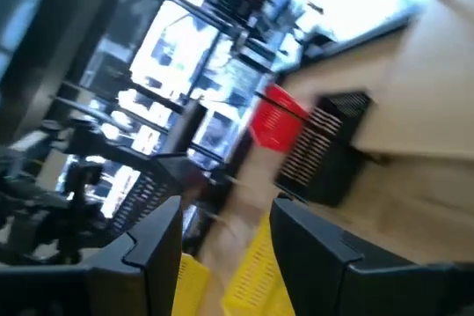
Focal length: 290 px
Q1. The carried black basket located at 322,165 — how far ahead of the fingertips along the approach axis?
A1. 26.0cm forward.

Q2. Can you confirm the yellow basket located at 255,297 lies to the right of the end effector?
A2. Yes.

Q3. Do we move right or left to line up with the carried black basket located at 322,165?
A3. right

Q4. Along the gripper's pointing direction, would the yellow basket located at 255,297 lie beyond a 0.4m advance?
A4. No.

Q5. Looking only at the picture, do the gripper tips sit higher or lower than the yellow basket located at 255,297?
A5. Higher.

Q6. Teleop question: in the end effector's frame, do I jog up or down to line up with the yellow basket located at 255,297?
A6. Down.

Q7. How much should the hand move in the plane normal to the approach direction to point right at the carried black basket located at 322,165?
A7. 15.2cm right, 8.7cm down.

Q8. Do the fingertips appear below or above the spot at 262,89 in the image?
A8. Below.

